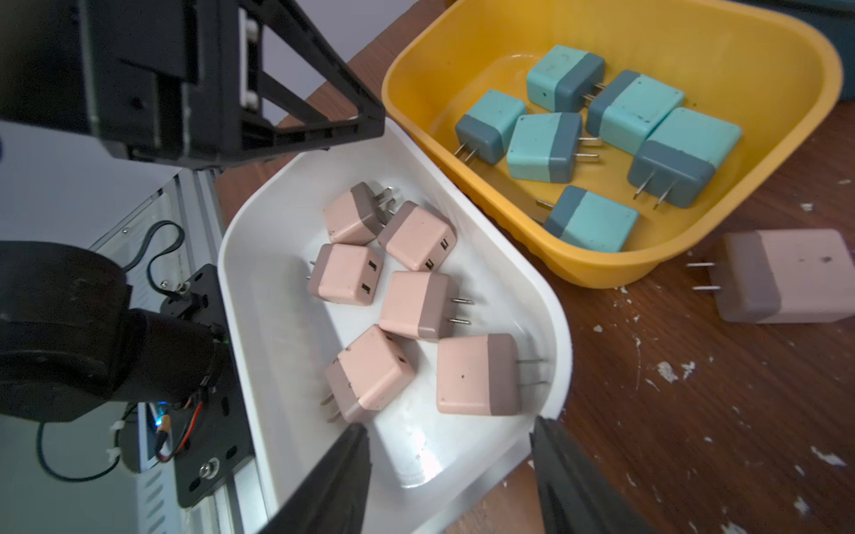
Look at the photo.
* **lateral gap from the gripper to the yellow bin seen at (752,65) (centimetres):** right by 17.1
* **gripper-frame up/down to the white tray seen at (441,459) (centimetres):** down by 9.3
* **wrist cam up-down from the tool axis to the yellow bin seen at (752,65) (centimetres):** up by 10.9
* **axial distance tip to the yellow bin seen at (752,65) (centimetres):** 13.3
